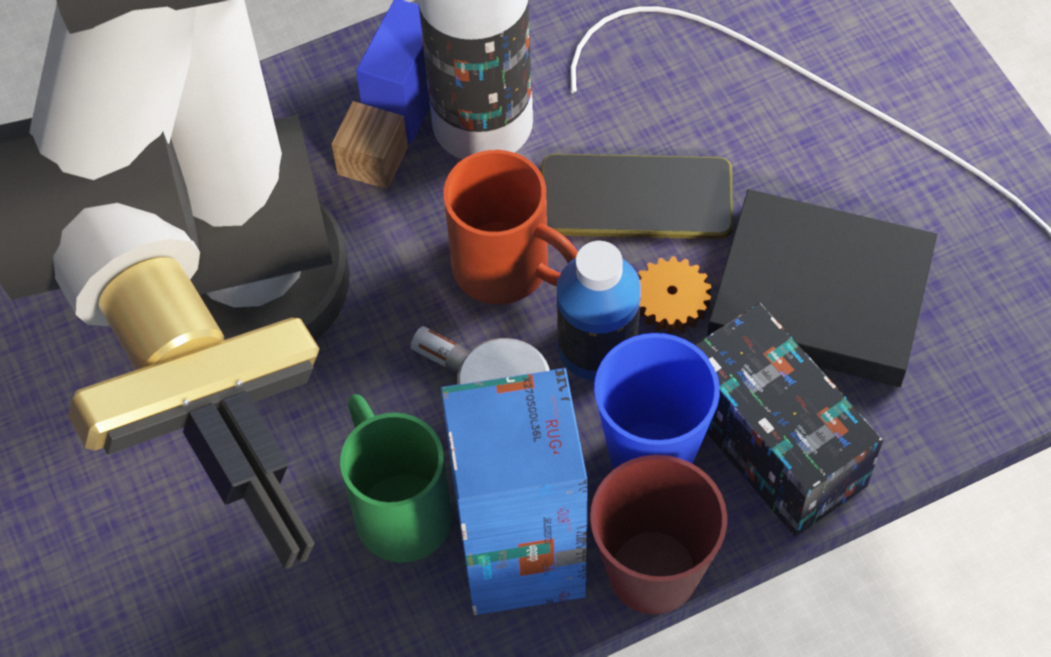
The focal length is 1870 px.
Q: What distance separates the cube at (369, 144) from the camera?
A) 0.75 metres
B) 2.46 metres
C) 4.45 metres
D) 1.36 metres
A: D
Q: Give me the direct distance from the cube at (369, 144) to pixel (904, 276).
A) 0.39 metres
B) 0.78 metres
C) 1.55 metres
D) 3.07 metres
A: A
Q: Work out how far pixel (713, 610) is from the camera's viewpoint.
A) 2.22 metres
B) 4.05 metres
C) 0.67 metres
D) 1.21 metres
A: A
Q: Tell me the distance from the camera to pixel (286, 344).
A) 1.09 metres
B) 0.64 metres
A: A
